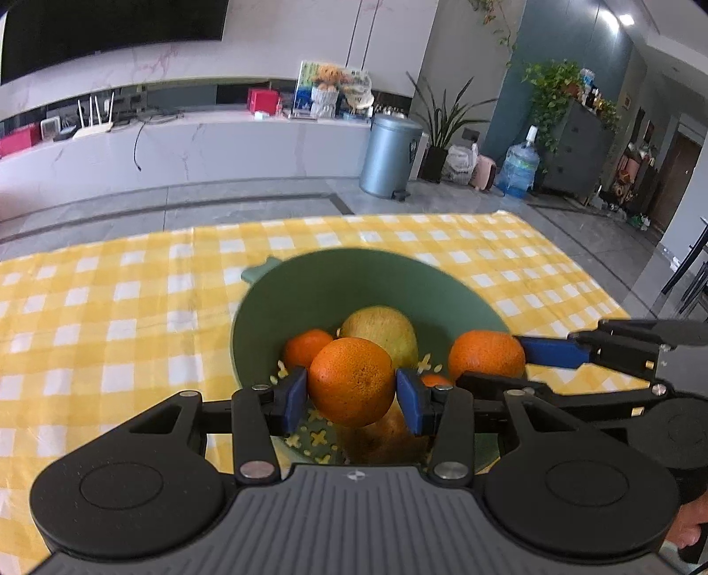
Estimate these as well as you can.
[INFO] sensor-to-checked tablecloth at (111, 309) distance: 0.26 m
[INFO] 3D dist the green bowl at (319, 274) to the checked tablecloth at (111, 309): 0.22 m
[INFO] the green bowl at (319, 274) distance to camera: 0.26 m
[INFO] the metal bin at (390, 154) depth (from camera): 1.49 m
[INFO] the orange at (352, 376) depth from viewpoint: 0.13 m
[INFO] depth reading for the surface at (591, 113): 2.09 m
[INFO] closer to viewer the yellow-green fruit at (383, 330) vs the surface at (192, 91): The yellow-green fruit at (383, 330)
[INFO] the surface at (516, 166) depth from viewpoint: 2.15 m
